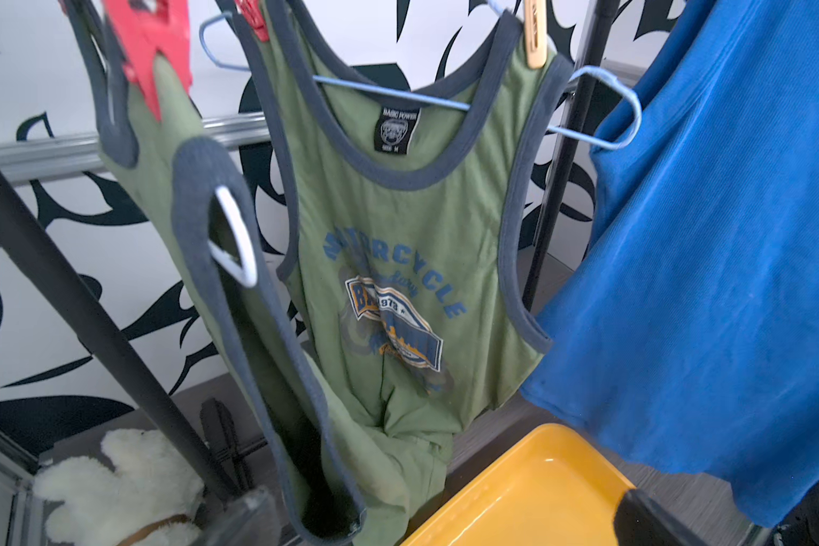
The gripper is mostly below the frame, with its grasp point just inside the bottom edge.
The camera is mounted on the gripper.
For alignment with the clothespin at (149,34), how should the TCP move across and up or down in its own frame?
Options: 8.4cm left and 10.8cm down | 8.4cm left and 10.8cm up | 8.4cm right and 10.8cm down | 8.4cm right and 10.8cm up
8.4cm left and 10.8cm up
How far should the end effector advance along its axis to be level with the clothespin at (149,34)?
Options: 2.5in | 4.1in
2.5in
